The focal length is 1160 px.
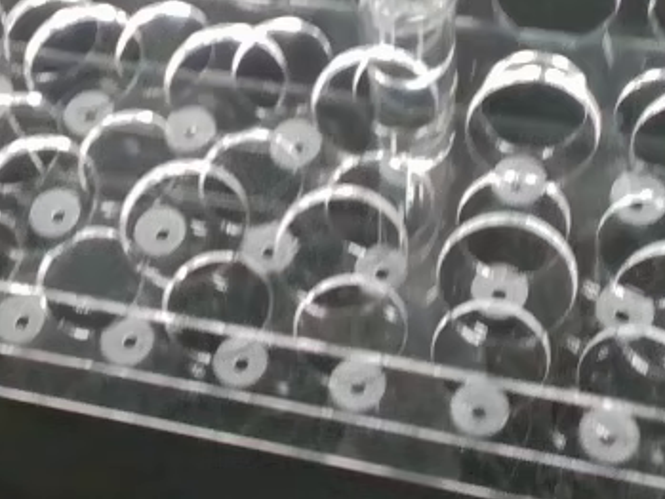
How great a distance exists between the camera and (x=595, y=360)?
0.230 metres

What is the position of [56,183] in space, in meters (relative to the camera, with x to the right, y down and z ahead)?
(-0.060, -0.014, 0.249)

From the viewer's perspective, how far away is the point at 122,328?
0.238 meters

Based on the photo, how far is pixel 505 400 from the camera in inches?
8.95

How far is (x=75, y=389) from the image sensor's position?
0.233m

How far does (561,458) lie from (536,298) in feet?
0.105

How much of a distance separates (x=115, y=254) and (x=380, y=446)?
0.221 ft

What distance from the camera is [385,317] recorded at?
234 mm

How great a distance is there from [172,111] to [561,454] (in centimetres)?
10.8

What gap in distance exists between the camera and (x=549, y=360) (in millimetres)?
230

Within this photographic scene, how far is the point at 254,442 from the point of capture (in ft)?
0.745

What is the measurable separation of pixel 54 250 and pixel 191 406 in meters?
0.045

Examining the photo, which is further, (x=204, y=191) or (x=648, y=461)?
(x=204, y=191)

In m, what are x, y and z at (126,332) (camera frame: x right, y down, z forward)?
(-0.042, 0.017, 0.238)

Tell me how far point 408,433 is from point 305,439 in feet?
0.065

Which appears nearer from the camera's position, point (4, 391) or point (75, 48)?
point (4, 391)

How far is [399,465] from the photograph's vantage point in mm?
224

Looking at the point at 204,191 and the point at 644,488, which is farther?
the point at 204,191

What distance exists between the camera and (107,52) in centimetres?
26.1

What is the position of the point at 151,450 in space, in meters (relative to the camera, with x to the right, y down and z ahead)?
(-0.035, 0.040, 0.227)
